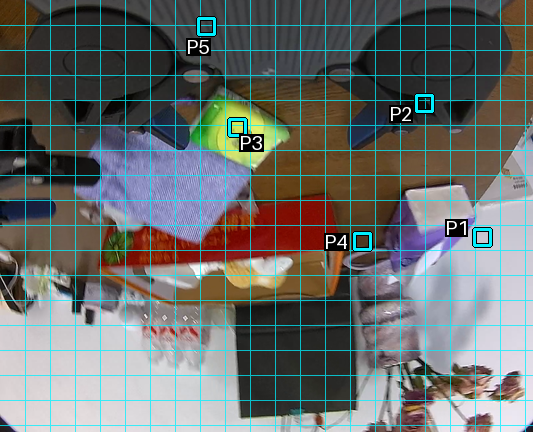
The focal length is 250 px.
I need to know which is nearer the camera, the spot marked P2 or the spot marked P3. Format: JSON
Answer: {"result": "spot marked P2"}
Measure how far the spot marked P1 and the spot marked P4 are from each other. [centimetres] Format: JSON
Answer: {"result_cm": 57}
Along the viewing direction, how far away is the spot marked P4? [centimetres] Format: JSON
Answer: {"result_cm": 41}
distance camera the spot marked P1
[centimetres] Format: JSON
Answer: {"result_cm": 59}
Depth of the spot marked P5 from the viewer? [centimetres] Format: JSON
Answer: {"result_cm": 4}
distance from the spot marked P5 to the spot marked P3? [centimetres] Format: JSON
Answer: {"result_cm": 14}
